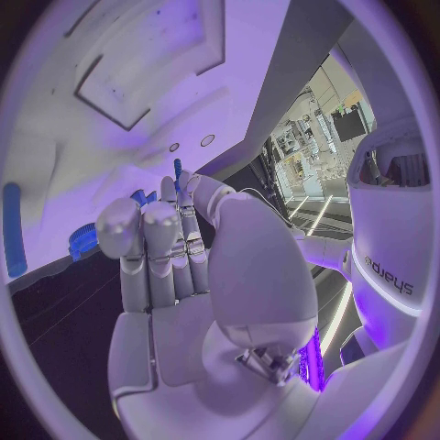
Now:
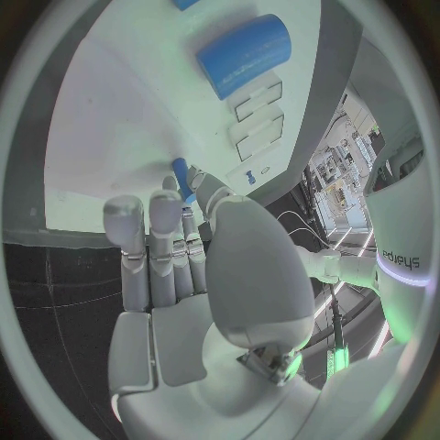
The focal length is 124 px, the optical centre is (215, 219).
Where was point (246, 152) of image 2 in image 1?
[131, 108]
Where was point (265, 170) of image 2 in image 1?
[207, 140]
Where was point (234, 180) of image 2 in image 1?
[153, 163]
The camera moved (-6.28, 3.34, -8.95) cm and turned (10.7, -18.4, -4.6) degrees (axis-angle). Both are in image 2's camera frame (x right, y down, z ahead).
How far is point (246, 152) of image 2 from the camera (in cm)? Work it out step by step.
In image 1: (131, 108)
Lens distortion: too large to triangulate
Depth by eye ~ 15.3 cm
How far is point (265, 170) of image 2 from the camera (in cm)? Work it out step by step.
In image 1: (207, 140)
Lens distortion: too large to triangulate
Depth by eye ~ 25.8 cm
